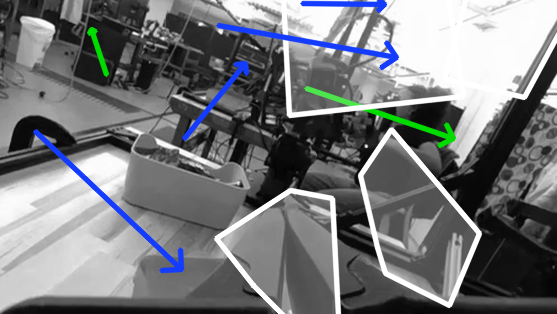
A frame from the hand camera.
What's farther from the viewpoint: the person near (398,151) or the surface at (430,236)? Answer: the person near (398,151)
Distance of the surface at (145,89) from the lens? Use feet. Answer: The depth is 18.0 ft.
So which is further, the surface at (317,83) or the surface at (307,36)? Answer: The surface at (307,36) is farther.
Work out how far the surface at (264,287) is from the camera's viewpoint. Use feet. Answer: 0.2 ft, roughly.
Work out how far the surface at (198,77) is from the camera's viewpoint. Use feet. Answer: That's 16.9 ft.
